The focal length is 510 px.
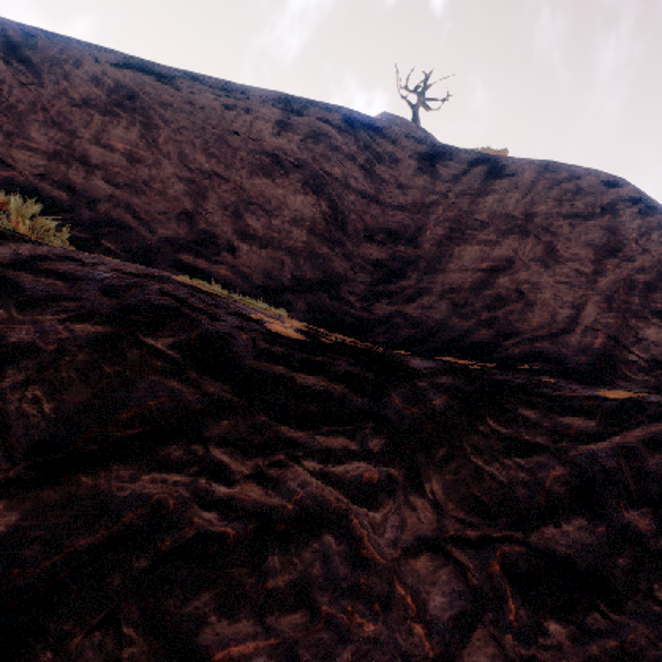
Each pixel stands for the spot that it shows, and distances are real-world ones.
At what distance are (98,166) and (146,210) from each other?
1.05 m

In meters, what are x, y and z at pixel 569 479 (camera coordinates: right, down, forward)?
(1.76, 1.09, 3.62)

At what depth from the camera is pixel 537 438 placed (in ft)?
13.1

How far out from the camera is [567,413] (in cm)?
431

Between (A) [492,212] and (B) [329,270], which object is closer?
(B) [329,270]

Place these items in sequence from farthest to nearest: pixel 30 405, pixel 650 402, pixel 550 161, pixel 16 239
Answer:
pixel 550 161, pixel 16 239, pixel 650 402, pixel 30 405

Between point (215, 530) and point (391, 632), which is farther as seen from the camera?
point (215, 530)

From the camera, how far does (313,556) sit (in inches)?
109

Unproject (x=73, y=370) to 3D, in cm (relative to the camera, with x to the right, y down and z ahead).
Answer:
(-171, 27, 342)

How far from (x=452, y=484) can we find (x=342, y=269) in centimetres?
568

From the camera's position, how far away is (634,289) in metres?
7.55

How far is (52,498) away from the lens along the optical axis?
2.63m

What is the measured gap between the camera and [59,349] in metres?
3.53

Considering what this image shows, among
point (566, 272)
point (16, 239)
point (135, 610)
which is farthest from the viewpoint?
point (566, 272)

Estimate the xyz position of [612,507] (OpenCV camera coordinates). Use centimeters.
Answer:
(197, 124, 342)

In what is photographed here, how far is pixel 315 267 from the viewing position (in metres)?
8.37

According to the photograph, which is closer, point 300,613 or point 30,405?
point 300,613

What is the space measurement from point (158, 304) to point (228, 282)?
9.58ft

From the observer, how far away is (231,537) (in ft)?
8.94

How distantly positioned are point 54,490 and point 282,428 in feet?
4.64

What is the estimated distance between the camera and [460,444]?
384 centimetres

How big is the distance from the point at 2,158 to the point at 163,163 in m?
2.24

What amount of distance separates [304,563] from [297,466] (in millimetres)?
685
